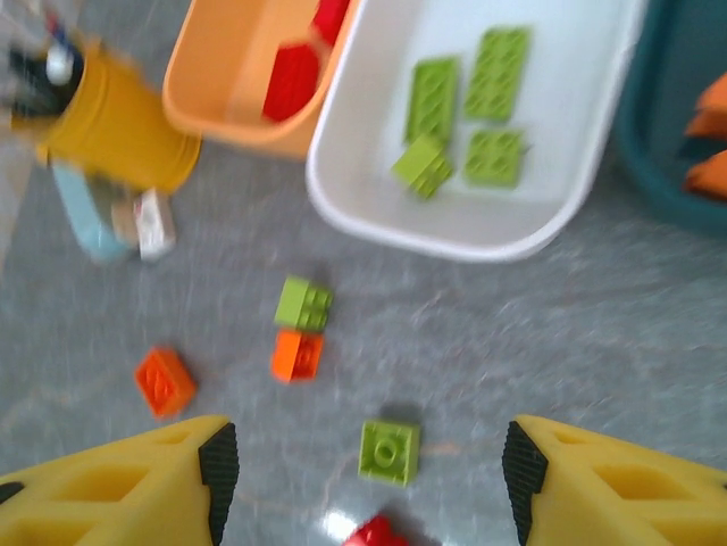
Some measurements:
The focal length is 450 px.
**Question:** How far is the green brick @ (390, 444) away from the white container @ (584, 39)?
**Answer:** 28.4 centimetres

**Question:** What's the z-distance of the green brick @ (390, 444) from the camera?
**Answer:** 26.8 centimetres

**Question:** Do you think the orange lego @ (167, 387) or the white container @ (584, 39) is closer to the camera?
**Answer:** the white container

**Question:** How much jaw opening does the green brick @ (390, 444) require?
**Answer:** 3.6 centimetres

